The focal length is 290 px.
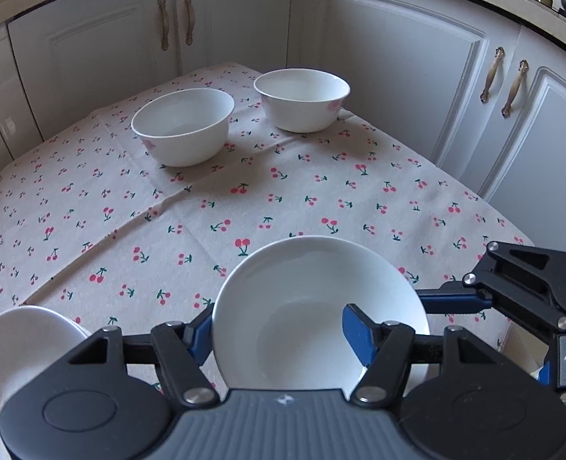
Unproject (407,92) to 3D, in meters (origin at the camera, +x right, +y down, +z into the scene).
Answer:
(0.314, -0.350, 0.636)

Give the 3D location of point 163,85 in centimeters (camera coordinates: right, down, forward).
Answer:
(-20.7, -25.2, 43.3)

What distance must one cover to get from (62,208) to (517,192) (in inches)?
32.97

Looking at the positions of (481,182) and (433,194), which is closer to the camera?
(433,194)

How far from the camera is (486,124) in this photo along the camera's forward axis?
1.673 ft

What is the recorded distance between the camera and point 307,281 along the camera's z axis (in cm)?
15.4

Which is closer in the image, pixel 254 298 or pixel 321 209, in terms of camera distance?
pixel 254 298

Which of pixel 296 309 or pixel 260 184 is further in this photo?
pixel 260 184

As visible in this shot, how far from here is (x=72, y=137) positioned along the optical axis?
340 millimetres

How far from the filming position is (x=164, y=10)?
1.601ft

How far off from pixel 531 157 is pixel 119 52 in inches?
37.06

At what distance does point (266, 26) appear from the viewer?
712 millimetres

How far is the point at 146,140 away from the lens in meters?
0.244

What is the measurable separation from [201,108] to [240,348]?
0.912ft

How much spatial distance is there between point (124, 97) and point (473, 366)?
2.490 feet

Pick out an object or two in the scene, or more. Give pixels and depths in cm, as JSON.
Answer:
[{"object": "wide white bowl", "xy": [316, 310], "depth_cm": 15.6}, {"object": "cherry-print tablecloth", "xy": [249, 195], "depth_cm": 26.6}]

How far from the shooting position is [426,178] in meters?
0.293

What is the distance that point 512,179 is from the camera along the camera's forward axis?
0.518 meters
